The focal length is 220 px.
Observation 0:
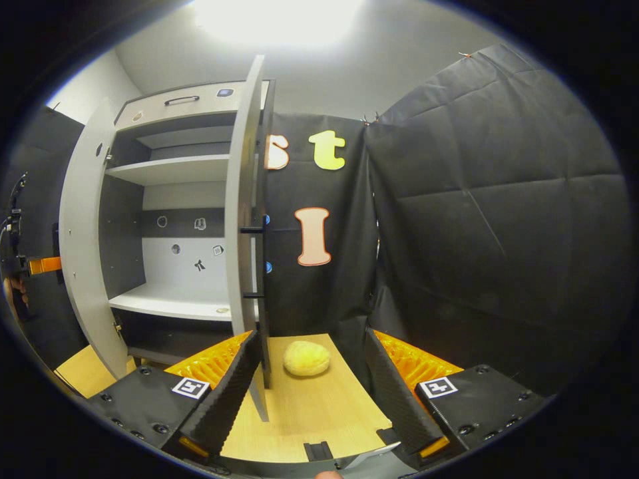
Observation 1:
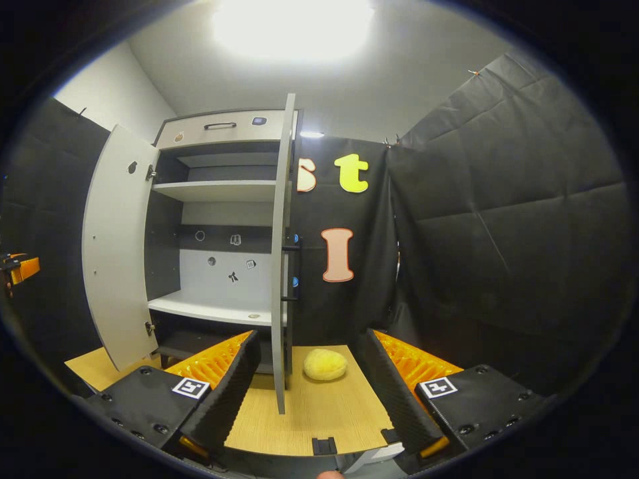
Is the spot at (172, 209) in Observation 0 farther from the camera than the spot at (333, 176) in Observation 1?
No.
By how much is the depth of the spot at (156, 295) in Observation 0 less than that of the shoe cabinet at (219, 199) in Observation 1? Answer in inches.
2.4 inches.
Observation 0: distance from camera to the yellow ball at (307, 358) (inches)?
Approx. 6.8 inches.
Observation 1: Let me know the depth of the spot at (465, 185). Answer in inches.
Approx. 7.1 inches.
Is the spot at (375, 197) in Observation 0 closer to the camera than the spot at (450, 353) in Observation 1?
No.
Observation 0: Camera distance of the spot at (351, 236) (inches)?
Approx. 12.1 inches.
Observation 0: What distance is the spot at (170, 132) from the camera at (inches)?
Approx. 5.5 inches.
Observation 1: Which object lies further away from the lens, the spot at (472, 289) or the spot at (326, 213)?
The spot at (326, 213).
